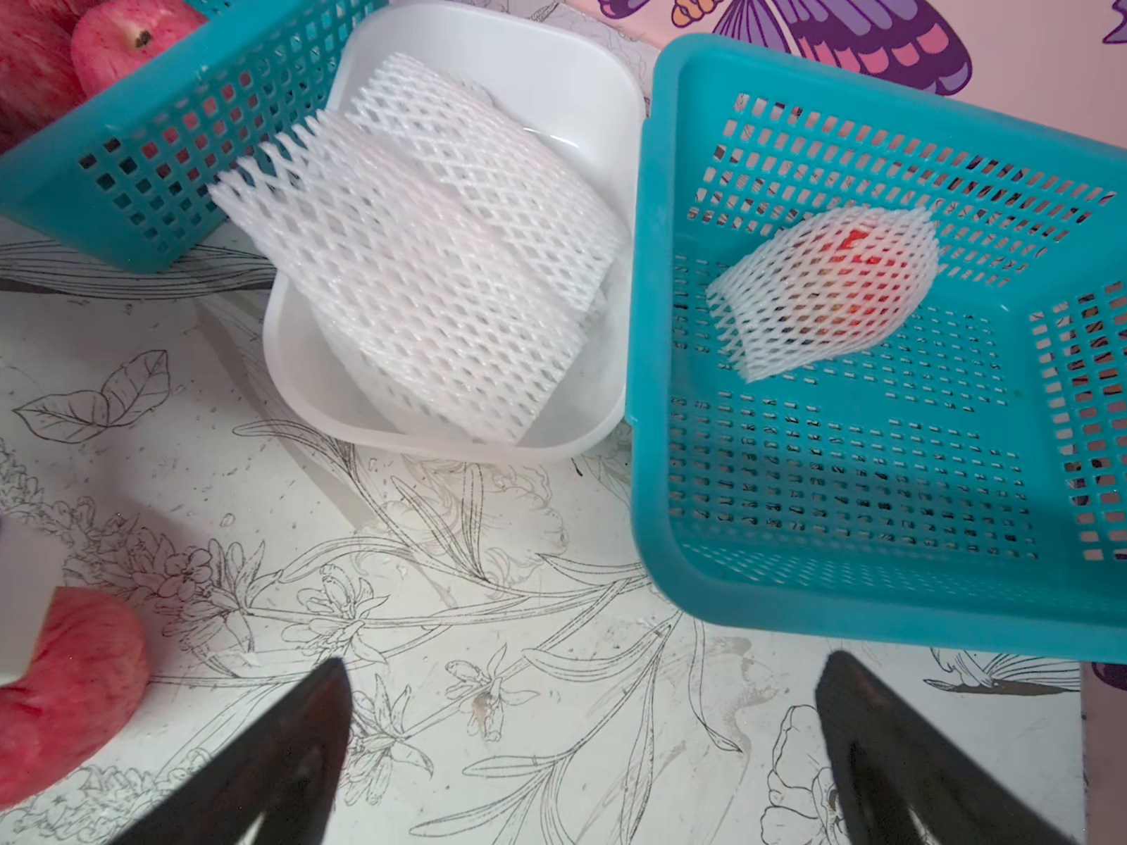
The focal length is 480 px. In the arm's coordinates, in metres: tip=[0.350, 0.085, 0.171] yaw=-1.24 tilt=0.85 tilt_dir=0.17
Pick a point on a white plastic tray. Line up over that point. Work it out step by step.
White plastic tray: pixel (583, 82)
Where the gripper would land: (531, 641)
Gap right in the picture: about 0.013 m
Gap up in the picture: about 0.299 m
Picture right, in the arm's axes = (cos(yaw), sin(yaw)) = (cos(-1.24), sin(-1.24)) = (0.325, -0.946)
Picture up, in the arm's axes = (-sin(yaw), cos(yaw)) = (0.946, 0.325)
Move = gap right * picture right + gap up * picture up = 0.013 * (0.325, -0.946) + 0.299 * (0.946, 0.325) = (0.287, 0.085) m
Goal = tip + move = (0.350, 0.085) + (0.287, 0.085) = (0.637, 0.170) m
Distance to move = sqrt(0.287^2 + 0.085^2) = 0.299 m
Lined up already (within 0.02 m)? 0.299 >= 0.02, so no
